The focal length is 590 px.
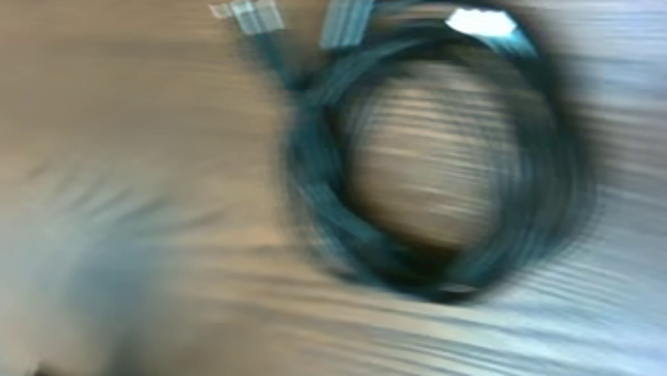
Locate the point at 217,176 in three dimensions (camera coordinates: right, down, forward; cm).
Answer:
(-6.3, -0.6, 31.7)

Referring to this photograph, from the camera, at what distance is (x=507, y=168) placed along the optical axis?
23.5 centimetres

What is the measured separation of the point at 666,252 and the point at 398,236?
9.9cm

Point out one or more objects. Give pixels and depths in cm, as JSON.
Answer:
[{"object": "coil", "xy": [438, 170], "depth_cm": 25.0}]

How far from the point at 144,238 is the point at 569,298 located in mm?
246

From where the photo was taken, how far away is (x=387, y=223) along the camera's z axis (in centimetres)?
26.8

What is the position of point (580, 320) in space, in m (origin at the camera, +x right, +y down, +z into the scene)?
(0.093, 0.051, 0.236)

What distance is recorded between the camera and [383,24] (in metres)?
0.244

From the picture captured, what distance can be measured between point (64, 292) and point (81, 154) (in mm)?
131

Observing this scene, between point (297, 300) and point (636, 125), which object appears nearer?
point (636, 125)

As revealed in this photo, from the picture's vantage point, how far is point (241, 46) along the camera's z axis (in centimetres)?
28.6

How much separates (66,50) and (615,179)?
30.7 cm

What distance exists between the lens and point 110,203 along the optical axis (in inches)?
14.75

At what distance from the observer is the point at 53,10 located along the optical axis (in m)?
0.354

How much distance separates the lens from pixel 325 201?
25.7 centimetres

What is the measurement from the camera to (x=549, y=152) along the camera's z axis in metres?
0.224

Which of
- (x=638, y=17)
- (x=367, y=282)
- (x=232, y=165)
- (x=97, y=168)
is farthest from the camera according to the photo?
(x=97, y=168)
